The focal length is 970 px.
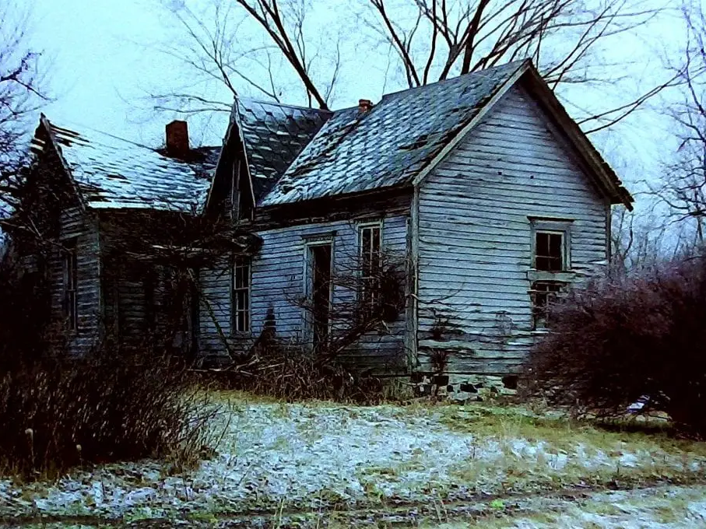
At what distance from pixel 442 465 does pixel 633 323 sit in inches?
157

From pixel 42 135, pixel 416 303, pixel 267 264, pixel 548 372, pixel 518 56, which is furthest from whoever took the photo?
pixel 518 56

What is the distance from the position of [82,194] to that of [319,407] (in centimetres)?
947

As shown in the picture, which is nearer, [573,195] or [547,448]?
[547,448]

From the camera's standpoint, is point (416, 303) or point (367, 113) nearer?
point (416, 303)

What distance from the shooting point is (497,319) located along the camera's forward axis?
19.2 m

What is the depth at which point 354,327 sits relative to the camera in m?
18.3

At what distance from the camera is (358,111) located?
2397cm

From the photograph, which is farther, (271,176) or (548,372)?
(271,176)

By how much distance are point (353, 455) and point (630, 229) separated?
45189mm

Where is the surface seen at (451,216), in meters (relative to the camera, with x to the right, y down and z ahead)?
(1.89, -0.92, 18.70)

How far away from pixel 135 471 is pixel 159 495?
3.03 ft

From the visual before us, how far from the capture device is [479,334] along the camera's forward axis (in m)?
18.9

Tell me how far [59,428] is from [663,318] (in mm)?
7847

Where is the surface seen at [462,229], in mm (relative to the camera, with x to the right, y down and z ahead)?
(2132, -688, 18876)

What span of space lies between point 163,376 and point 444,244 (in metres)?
8.77

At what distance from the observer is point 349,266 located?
757 inches

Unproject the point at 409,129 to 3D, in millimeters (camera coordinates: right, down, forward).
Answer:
(1175, -2832, 20362)

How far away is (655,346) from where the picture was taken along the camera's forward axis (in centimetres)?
1307

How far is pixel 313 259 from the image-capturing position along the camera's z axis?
20.6 meters

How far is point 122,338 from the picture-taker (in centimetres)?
2236

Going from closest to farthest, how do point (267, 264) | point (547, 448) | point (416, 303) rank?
point (547, 448), point (416, 303), point (267, 264)

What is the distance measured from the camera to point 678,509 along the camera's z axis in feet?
29.0
